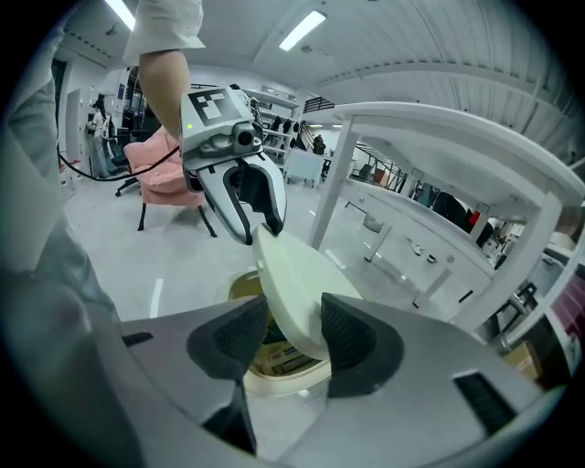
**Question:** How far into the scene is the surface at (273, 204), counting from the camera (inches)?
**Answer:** About 6.4 in

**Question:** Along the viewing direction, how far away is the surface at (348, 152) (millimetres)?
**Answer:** About 369 mm

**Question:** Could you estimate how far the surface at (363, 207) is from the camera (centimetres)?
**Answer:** About 35.5 cm

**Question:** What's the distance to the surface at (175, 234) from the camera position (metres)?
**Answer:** About 0.789 m

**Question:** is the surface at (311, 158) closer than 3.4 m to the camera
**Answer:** Yes

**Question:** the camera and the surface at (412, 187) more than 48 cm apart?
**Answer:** Yes

